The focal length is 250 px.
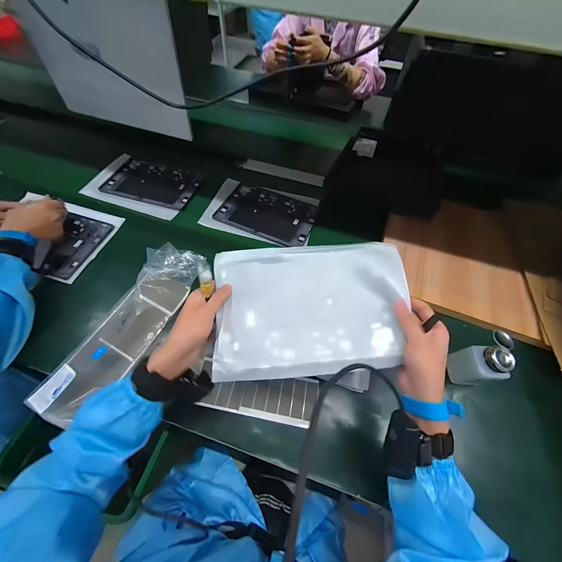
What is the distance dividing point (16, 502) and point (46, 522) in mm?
45

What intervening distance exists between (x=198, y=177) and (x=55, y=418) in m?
0.651

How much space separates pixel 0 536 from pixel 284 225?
2.106 ft

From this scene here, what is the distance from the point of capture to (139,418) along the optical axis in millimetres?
315

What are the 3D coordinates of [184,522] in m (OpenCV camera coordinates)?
(-0.163, 0.405, 0.415)

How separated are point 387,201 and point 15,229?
0.904 meters

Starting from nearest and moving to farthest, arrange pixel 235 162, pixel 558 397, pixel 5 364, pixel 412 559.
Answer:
pixel 412 559 → pixel 5 364 → pixel 558 397 → pixel 235 162

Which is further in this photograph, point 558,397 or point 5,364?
point 558,397

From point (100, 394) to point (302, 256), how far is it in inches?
12.79

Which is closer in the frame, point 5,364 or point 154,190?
point 5,364

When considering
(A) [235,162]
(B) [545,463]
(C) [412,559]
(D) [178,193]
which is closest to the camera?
(C) [412,559]

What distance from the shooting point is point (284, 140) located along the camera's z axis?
77.6cm

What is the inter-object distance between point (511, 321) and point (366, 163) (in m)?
0.556

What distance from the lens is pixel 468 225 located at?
637mm

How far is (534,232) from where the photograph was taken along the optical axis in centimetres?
56.6

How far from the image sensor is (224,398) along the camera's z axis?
1.435ft

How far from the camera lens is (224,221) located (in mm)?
656

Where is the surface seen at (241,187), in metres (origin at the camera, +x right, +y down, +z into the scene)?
(-0.115, -0.270, 0.722)

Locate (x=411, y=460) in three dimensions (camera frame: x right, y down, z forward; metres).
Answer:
(0.148, 0.204, 0.280)

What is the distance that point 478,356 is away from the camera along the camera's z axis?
40.9 centimetres

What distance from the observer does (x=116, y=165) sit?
0.745m

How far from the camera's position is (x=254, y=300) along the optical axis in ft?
1.199

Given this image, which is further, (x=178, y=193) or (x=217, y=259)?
(x=178, y=193)
